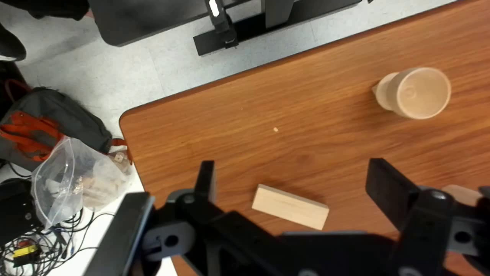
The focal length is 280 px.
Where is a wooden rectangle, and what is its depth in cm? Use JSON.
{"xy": [276, 202], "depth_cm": 34.7}
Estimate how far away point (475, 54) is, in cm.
31.6
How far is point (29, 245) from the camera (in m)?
1.202
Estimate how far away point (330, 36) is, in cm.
100.8
